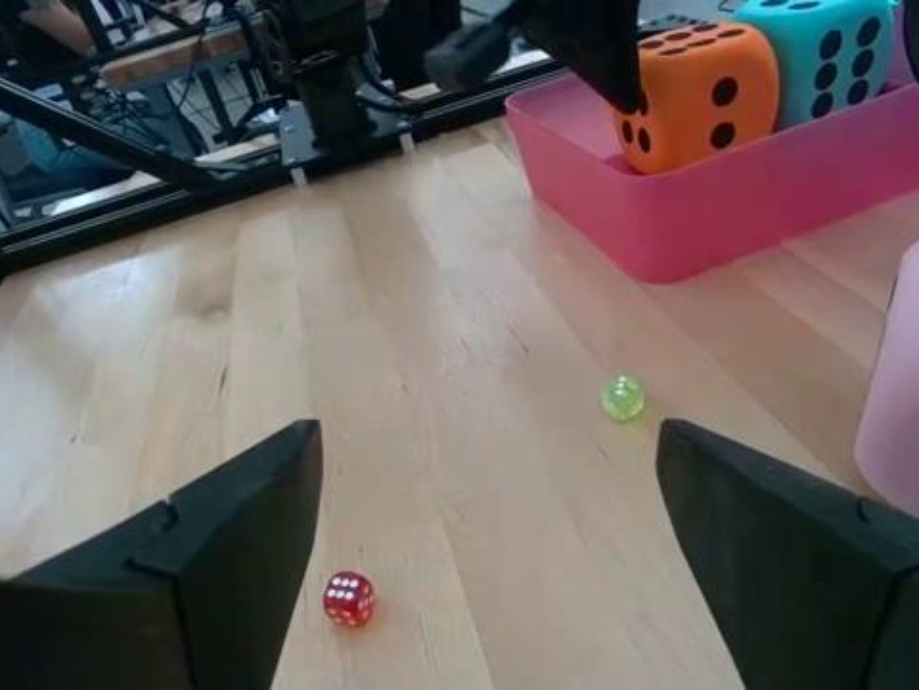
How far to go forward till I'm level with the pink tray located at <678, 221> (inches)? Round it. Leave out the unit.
9
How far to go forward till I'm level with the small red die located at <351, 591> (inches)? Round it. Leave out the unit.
3
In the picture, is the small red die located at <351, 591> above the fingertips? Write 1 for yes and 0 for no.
0
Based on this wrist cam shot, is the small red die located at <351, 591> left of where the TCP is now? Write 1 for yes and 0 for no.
1
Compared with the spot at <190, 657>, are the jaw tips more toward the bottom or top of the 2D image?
top
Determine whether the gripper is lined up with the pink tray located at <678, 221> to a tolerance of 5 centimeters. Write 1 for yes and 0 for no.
0
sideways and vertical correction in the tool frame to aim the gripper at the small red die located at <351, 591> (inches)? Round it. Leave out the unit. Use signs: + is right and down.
[-2, 4]
